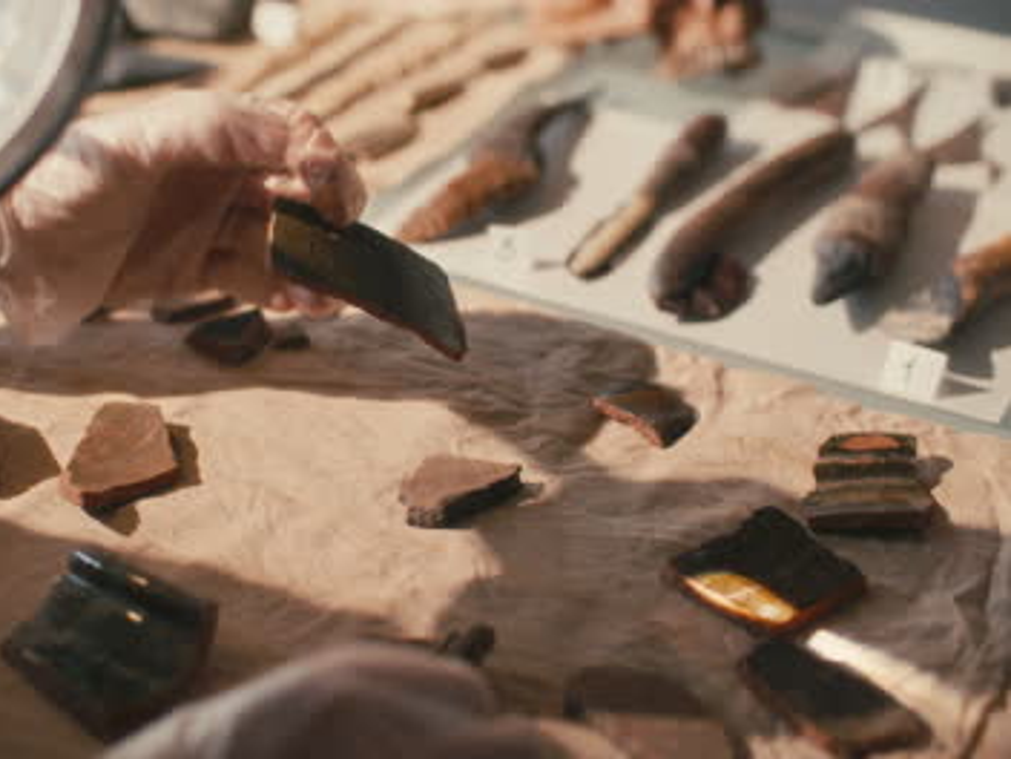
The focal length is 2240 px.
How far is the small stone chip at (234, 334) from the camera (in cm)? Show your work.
Endpoints: (189, 349), (271, 328)
Actual size ≈ 3.7 cm
Size in pixels = sqrt((271 - 189)^2 + (349 - 328)^2) = 85 px
Depth = focal length * actual size / size in pixels = 2240 * 3.7 / 85 = 97.5 cm
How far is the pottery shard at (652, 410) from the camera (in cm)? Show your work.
Endpoints: (608, 391), (682, 437)
Actual size ≈ 3.7 cm
Size in pixels = sqrt((682 - 608)^2 + (437 - 391)^2) = 87 px
Depth = focal length * actual size / size in pixels = 2240 * 3.7 / 87 = 95.3 cm
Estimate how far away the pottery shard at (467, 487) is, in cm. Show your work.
Endpoints: (398, 486), (521, 486)
Actual size ≈ 4.9 cm
Size in pixels = 521 - 398 = 123 px
Depth = focal length * actual size / size in pixels = 2240 * 4.9 / 123 = 89.2 cm
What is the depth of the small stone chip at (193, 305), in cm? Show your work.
Endpoints: (151, 317), (233, 298)
Actual size ≈ 3.8 cm
Size in pixels = sqrt((233 - 151)^2 + (317 - 298)^2) = 84 px
Depth = focal length * actual size / size in pixels = 2240 * 3.8 / 84 = 101.3 cm
